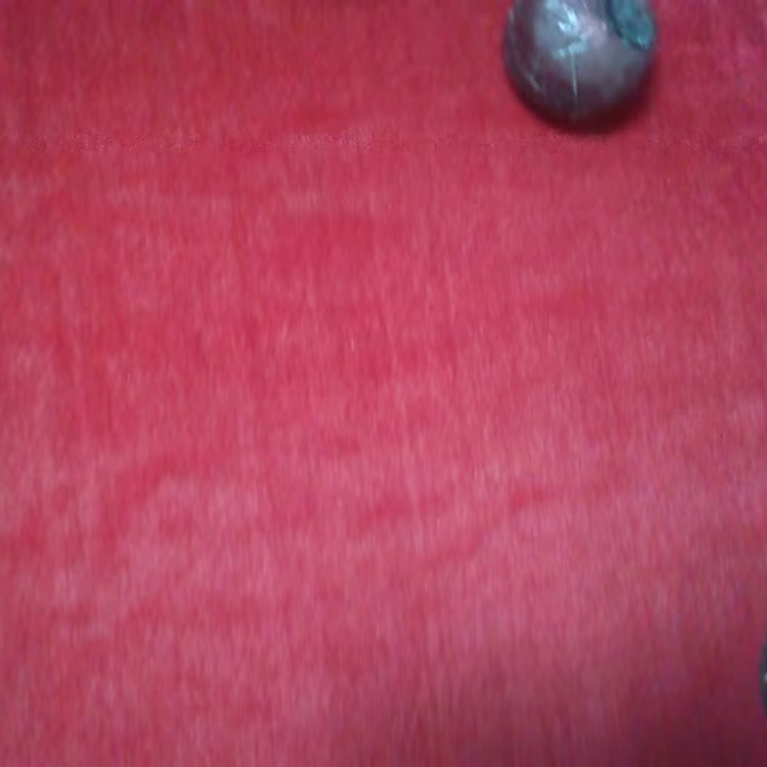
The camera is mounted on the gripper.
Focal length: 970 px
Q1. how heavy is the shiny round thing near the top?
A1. Can't tell its weight from a photo.

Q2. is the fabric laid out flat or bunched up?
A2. It's laid out mostly flat.

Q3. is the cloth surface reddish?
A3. Yes, it is.

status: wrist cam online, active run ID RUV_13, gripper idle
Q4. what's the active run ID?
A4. RUV_13

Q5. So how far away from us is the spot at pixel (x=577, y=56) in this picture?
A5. 373 millimetres

